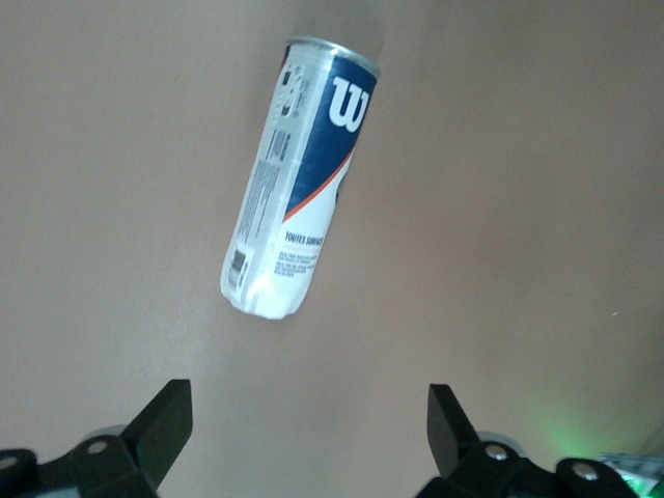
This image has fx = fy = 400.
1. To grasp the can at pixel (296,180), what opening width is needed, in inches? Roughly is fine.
3 in
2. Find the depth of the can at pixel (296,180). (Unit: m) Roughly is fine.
0.30 m
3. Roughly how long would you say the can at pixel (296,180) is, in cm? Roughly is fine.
21 cm
